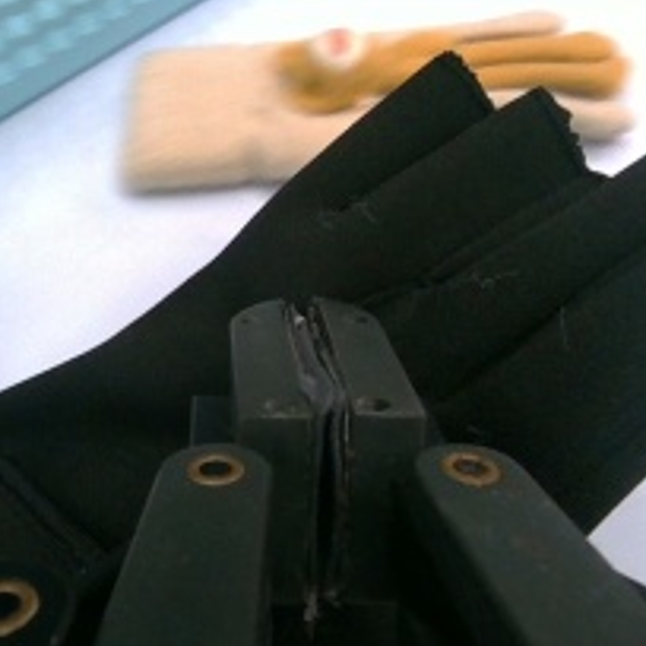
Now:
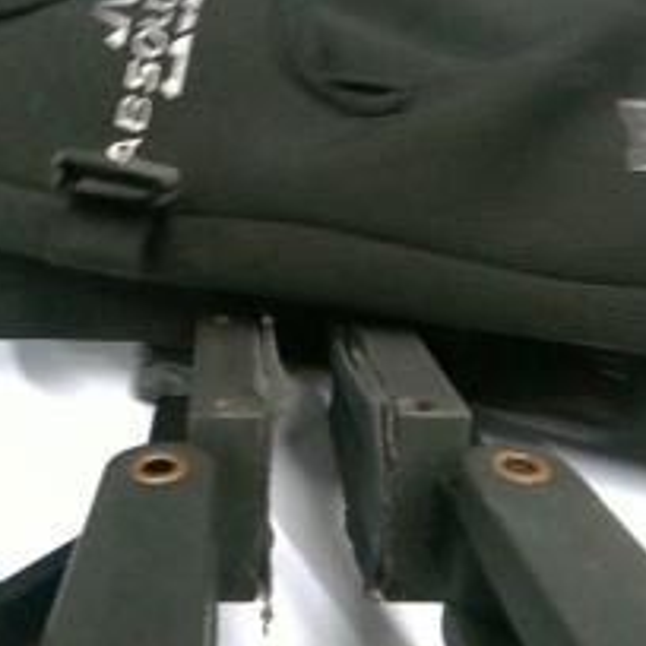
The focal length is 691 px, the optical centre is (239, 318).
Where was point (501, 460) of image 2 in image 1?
on the gripper
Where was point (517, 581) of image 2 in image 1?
on the gripper
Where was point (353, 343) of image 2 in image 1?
on the gripper
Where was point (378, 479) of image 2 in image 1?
on the gripper
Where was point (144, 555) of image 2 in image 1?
on the gripper
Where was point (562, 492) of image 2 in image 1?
on the gripper
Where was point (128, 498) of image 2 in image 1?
on the gripper
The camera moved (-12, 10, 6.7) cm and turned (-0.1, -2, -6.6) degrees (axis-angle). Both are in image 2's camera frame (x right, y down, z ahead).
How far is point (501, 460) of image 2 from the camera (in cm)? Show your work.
Match in image 1: it moves with the camera, so can't triangulate
Depth ≈ 7.2 cm
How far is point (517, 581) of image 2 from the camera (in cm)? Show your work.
Match in image 1: it moves with the camera, so can't triangulate
Depth ≈ 5.8 cm
